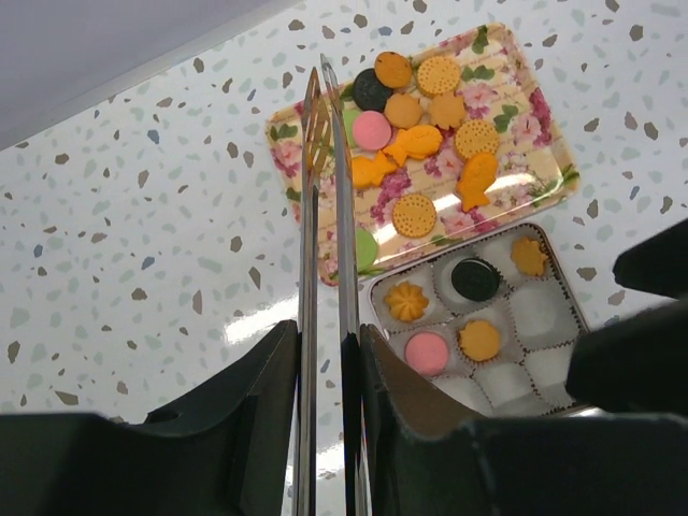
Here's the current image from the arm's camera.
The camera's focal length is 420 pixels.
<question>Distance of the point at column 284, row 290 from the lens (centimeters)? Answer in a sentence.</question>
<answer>Looking through the camera, the point at column 284, row 290 is about 47.1 centimeters away.</answer>
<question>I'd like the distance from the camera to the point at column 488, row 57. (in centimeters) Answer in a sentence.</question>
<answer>In camera coordinates, the point at column 488, row 57 has a depth of 46.8 centimeters.</answer>
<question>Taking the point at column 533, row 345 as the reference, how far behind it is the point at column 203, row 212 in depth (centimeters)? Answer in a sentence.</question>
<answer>Relative to the point at column 533, row 345, the point at column 203, row 212 is further back by 7.6 centimeters.</answer>
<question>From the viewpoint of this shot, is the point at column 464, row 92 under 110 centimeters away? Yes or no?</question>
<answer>Yes</answer>
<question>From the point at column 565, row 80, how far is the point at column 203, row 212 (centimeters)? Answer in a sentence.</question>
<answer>The straight-line distance between the point at column 565, row 80 and the point at column 203, row 212 is 43.6 centimeters.</answer>
